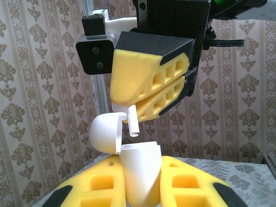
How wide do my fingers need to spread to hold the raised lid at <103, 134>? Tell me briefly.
Something like 1.6 centimetres.
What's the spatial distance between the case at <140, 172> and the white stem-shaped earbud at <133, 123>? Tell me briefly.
Around 3.5 centimetres, point to point.
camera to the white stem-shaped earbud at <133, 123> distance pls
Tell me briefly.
Maybe 10.1 centimetres.
